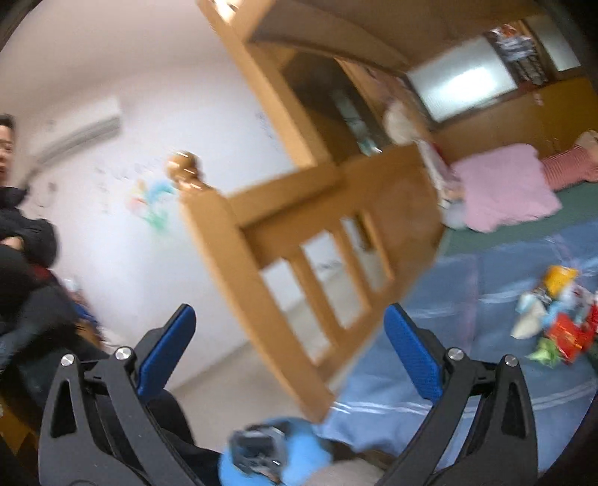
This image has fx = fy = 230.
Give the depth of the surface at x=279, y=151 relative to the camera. approx. 210.2 centimeters
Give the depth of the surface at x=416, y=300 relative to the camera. approx. 60.5 centimeters
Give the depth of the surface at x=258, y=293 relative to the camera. approx. 36.8 centimeters
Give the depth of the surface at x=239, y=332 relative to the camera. approx. 161.6 centimeters
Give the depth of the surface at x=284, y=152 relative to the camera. approx. 212.5 centimeters
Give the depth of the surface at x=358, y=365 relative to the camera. approx. 48.0 centimeters
